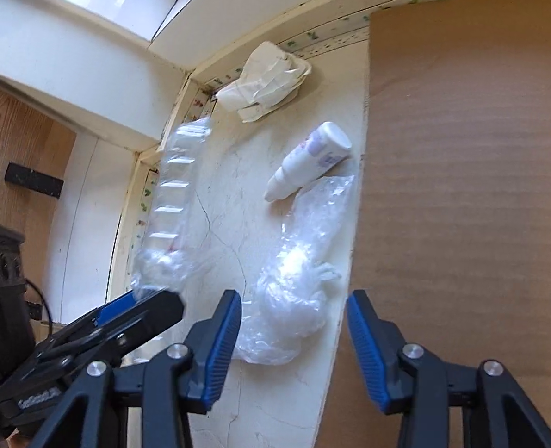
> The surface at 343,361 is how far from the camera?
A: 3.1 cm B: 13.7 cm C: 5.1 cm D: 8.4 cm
B: 13.7 cm
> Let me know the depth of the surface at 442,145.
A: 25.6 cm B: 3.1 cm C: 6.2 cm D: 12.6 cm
D: 12.6 cm
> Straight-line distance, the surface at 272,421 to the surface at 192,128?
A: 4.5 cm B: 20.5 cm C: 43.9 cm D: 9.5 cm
B: 20.5 cm
